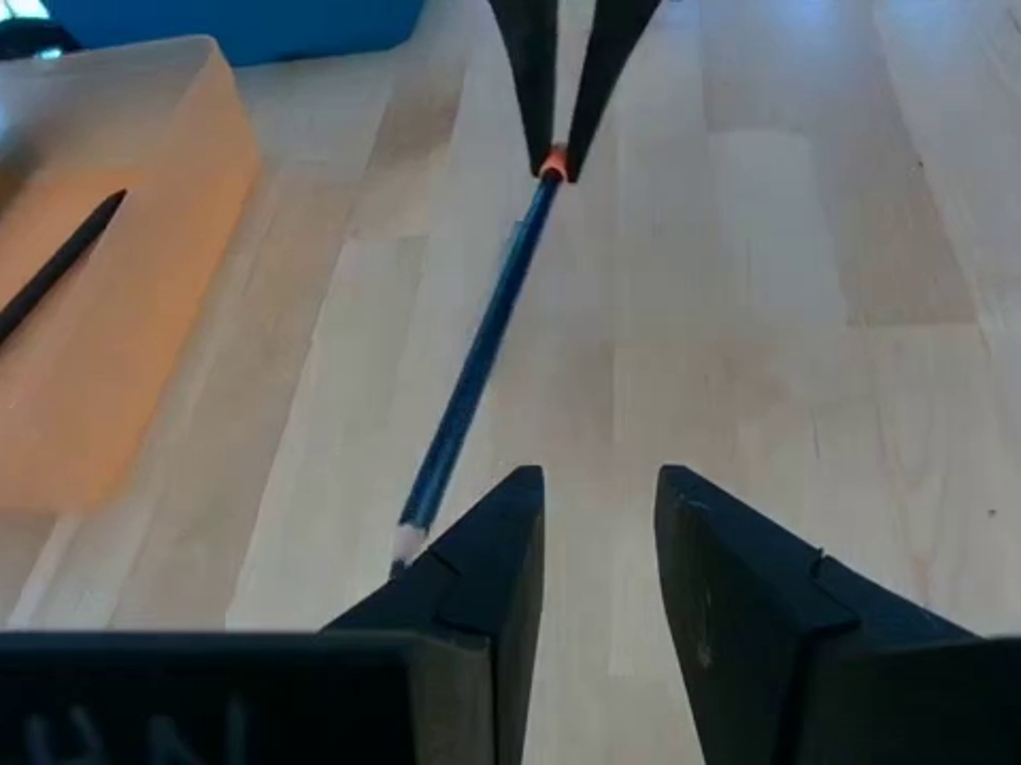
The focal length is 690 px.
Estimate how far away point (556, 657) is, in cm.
22.5
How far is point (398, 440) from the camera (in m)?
0.283
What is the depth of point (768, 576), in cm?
7.0
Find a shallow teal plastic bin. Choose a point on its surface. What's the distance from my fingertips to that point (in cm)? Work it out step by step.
Where the fingertips would meet: pixel (601, 510), depth ~ 11.0 cm
Shallow teal plastic bin: pixel (269, 30), depth ~ 46.5 cm
Ahead = object depth - fingertip depth = 46.5 - 11.0 = 35.5 cm
Right of the fingertips ~ -19.3 cm
Down from the fingertips ~ -26.4 cm
Distance = sqrt(ahead**2 + right**2 + down**2) = sqrt(35.5**2 + (-19.3)**2 + (-26.4)**2) = 48.3 cm
